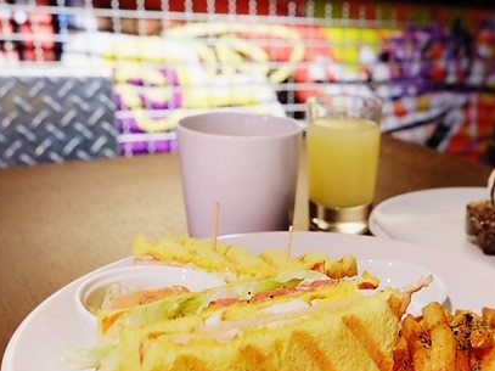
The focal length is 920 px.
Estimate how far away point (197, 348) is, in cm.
35.7
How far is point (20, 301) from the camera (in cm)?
50.1
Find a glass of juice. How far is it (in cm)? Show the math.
Position in the image: (342, 161)
Edges: (338, 231), (346, 95)
Span in the image = sqrt((346 - 338)**2 + (231 - 95)**2) = 136 px
Physical span ~ 9.8 cm
Depth = focal length * physical span / span in the image = 920 * 9.8 / 136 = 66.3 cm
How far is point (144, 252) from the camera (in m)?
0.489
